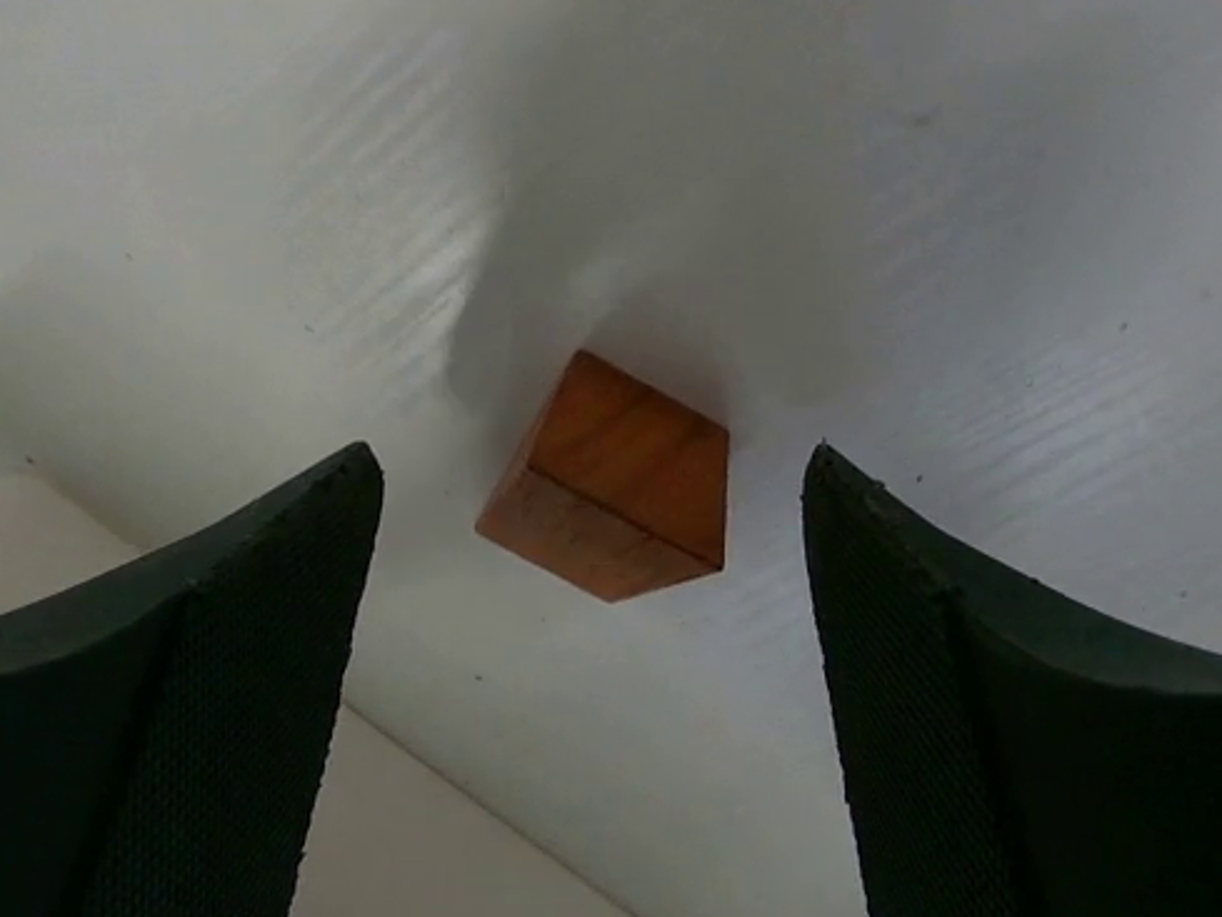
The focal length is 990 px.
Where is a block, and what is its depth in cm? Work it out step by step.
Location: (611, 493)
Endpoints: (525, 438), (724, 548)
Span in the image = √((724 − 525)² + (548 − 438)²) = 227 px
True span ≈ 3.6 cm
Depth = focal length × true span / span in the image = 990 × 3.6 / 227 = 15.7 cm
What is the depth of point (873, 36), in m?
0.144
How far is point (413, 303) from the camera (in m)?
0.169
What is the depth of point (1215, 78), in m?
0.140
